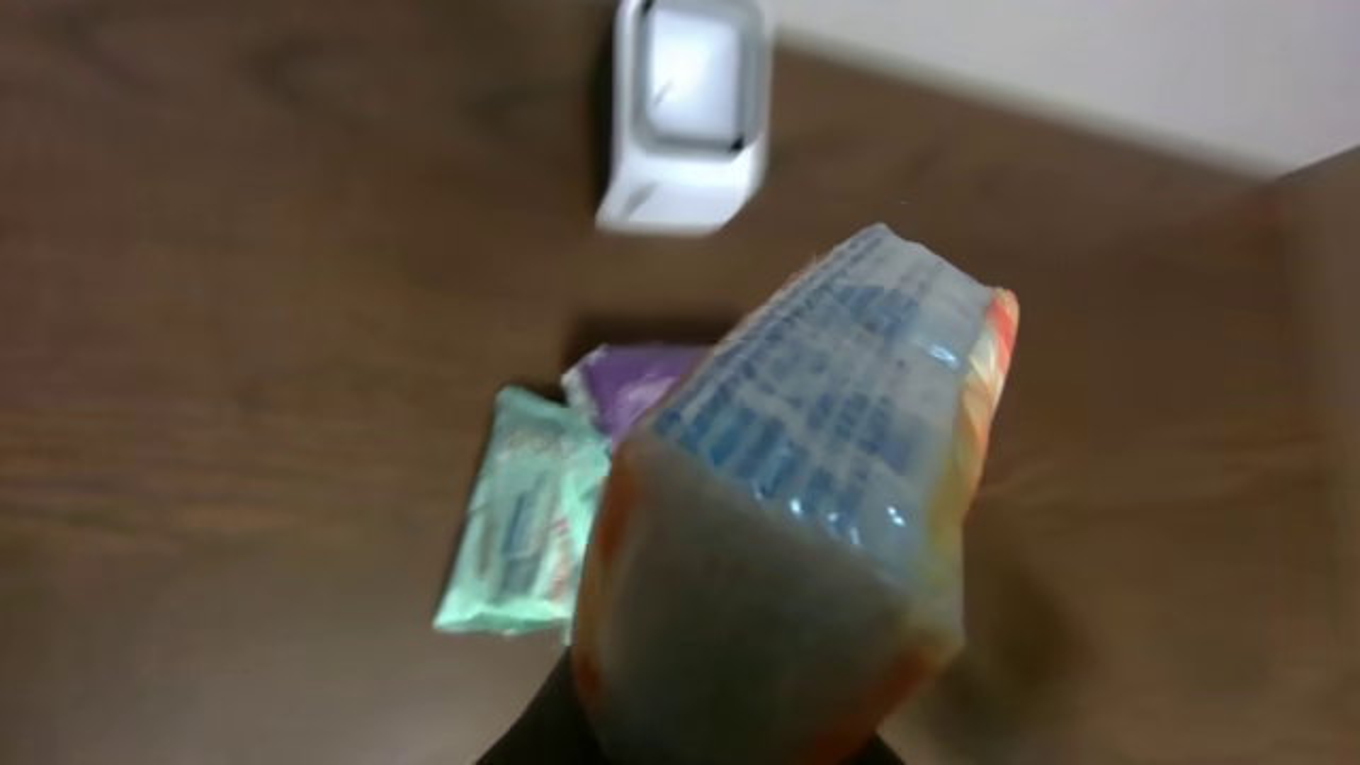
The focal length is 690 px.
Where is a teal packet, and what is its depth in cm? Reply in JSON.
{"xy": [545, 464], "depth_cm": 35.6}
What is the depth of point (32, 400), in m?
0.31
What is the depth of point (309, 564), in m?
0.34
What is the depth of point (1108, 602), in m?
0.56
